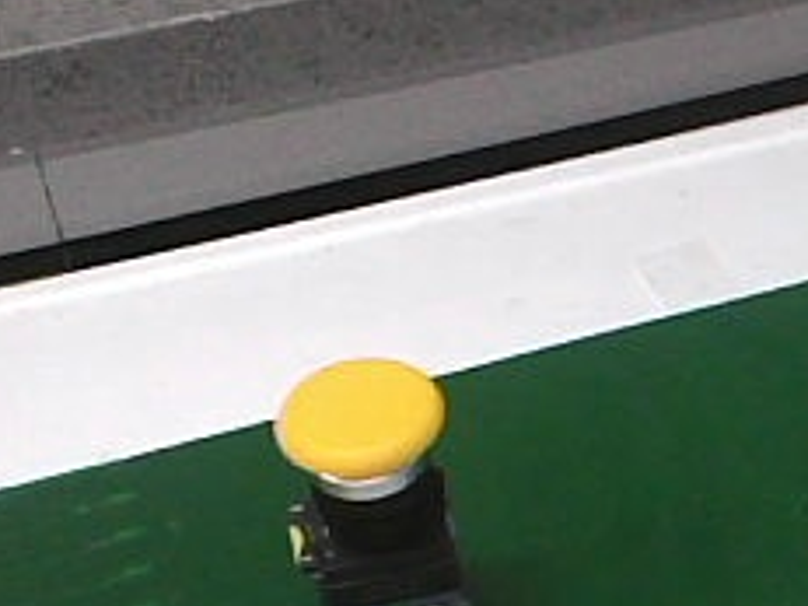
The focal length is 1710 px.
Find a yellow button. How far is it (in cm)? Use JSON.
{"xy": [362, 422], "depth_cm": 37.9}
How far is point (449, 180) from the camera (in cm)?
70.9
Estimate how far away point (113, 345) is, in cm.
64.7
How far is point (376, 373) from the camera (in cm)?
38.9
